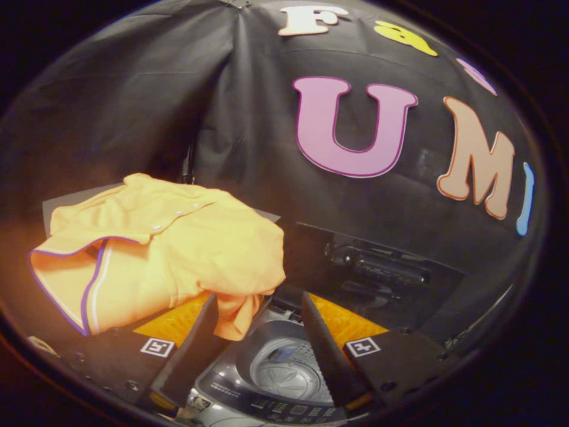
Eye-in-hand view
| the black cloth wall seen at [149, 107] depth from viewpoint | 340 millimetres |
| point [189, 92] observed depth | 410 millimetres |
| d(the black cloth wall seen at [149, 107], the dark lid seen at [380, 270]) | 659 millimetres |
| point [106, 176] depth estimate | 324 millimetres |
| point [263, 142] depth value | 519 millimetres |
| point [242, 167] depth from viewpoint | 561 millimetres |
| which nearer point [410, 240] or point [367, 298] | point [367, 298] |
